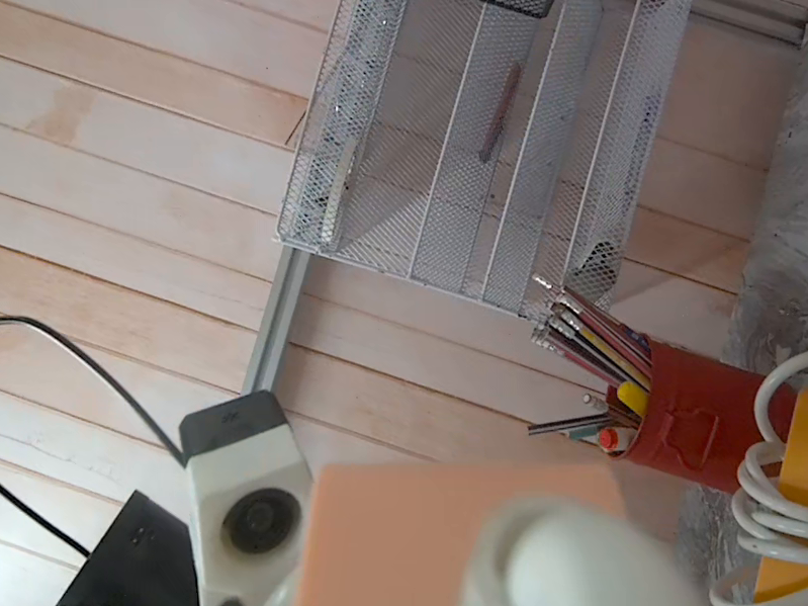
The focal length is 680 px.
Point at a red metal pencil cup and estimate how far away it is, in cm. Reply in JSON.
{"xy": [701, 427], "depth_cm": 49.2}
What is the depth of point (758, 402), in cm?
41.7
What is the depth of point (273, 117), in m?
0.732
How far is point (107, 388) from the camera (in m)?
0.733
